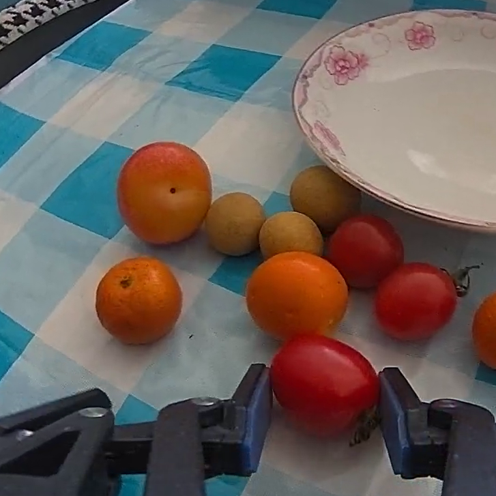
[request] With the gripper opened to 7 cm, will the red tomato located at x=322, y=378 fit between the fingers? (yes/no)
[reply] yes
